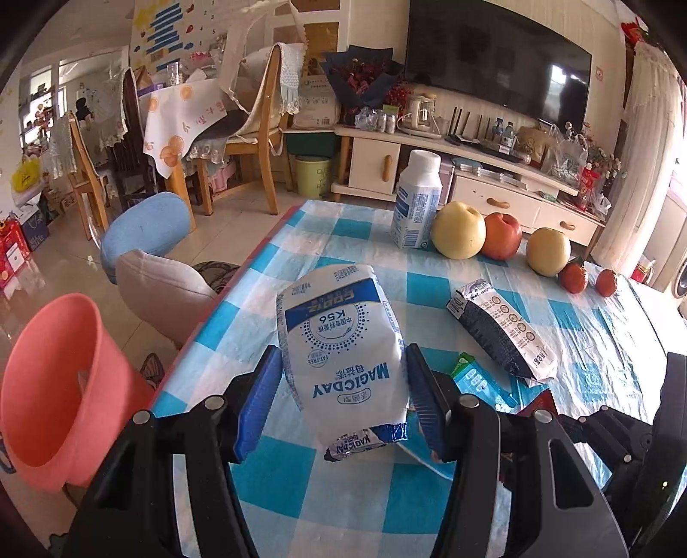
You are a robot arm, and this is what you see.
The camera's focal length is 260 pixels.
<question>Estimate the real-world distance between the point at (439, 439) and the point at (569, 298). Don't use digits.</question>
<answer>Four hundred two millimetres.</answer>
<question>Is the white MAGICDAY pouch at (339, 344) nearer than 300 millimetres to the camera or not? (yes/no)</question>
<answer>Yes.</answer>
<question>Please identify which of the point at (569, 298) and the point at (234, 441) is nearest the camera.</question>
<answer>The point at (234, 441).</answer>
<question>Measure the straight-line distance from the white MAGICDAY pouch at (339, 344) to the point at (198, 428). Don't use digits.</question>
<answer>Sixty-seven millimetres.</answer>
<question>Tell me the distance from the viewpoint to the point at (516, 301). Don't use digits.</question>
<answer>Two hundred ninety-four millimetres.</answer>
